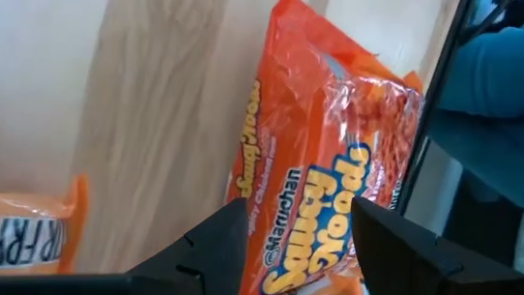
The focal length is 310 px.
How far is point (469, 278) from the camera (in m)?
0.056
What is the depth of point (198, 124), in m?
0.152
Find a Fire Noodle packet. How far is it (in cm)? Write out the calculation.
Location: (331, 121)
Endpoints: (285, 290), (352, 41)
Span in the image = √((352 - 285)² + (290 - 41)²) = 258 px
Actual span ≈ 12.8 cm
Distance = focal length · actual span / span in the image = 310 · 12.8 / 258 = 15.4 cm
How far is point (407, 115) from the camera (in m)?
0.182
